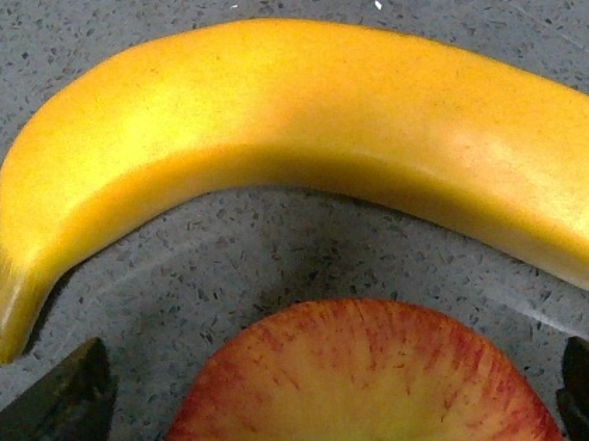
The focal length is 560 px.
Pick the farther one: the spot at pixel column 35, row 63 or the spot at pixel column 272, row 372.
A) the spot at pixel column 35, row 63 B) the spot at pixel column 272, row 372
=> A
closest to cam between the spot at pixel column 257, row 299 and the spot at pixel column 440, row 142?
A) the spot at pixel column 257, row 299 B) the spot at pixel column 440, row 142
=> B
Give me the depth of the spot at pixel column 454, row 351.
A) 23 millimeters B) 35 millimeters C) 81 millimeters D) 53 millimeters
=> C
